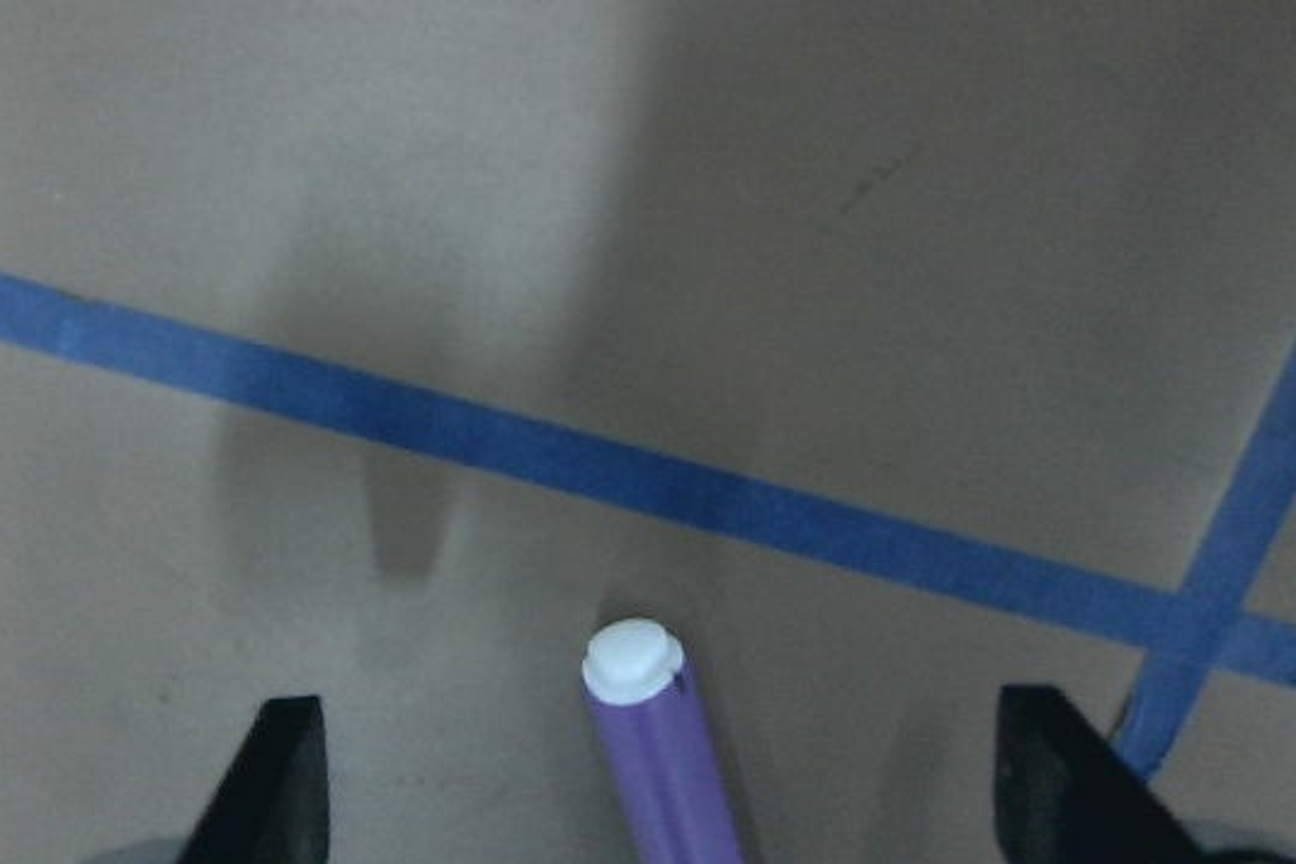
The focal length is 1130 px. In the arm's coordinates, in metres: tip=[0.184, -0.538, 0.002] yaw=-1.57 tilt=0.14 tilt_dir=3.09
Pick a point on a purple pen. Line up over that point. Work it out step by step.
Purple pen: at (644, 700)
Where the gripper would land: (653, 711)
Error right in the image ≈ -0.002 m
Error up in the image ≈ 0.002 m
Image right, in the arm's axes = (cos(yaw), sin(yaw)) = (cos(-1.57), sin(-1.57)) = (0.001, -1.000)
Image up, in the arm's axes = (-sin(yaw), cos(yaw)) = (1.000, 0.001)
Move = error right * image right + error up * image up = -0.002 * (0.001, -1.000) + 0.002 * (1.000, 0.001) = (0.002, 0.002) m
New position = tip + move = (0.184, -0.538) + (0.002, 0.002) = (0.186, -0.536) m
Length of the move = sqrt(0.002^2 + 0.002^2) = 0.003 m
Lined up already (within 0.02 m)? 0.003 < 0.02, so yes
